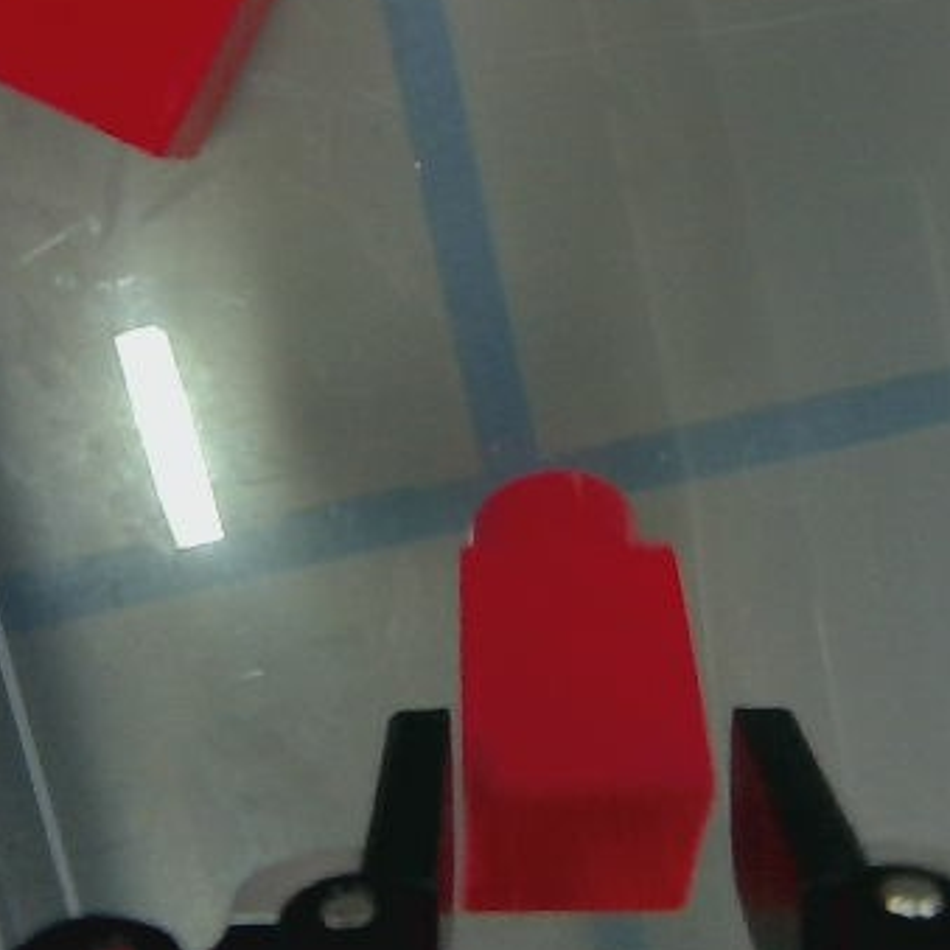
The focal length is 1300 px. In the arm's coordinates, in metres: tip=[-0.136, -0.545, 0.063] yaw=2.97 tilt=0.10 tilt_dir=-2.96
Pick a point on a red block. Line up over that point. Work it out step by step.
Red block: pixel (584, 716)
Where the gripper would land: (590, 787)
Offset right in the image ≈ 0.001 m
Offset up in the image ≈ 0.008 m
Image right, in the arm's axes = (cos(yaw), sin(yaw)) = (cos(2.97), sin(2.97)) = (-0.985, 0.171)
Image up, in the arm's axes = (-sin(yaw), cos(yaw)) = (-0.171, -0.985)
Move = offset right · image right + offset up · image up = 0.001 · (-0.985, 0.171) + 0.008 · (-0.171, -0.985) = (-0.002, -0.008) m
New position = tip + move = (-0.136, -0.545) + (-0.002, -0.008) = (-0.138, -0.553) m
Length of the move = √((-0.002)² + (-0.008)²) = 0.008 m
Lined up before the move (within 0.02 m)? 0.008 < 0.02, so yes
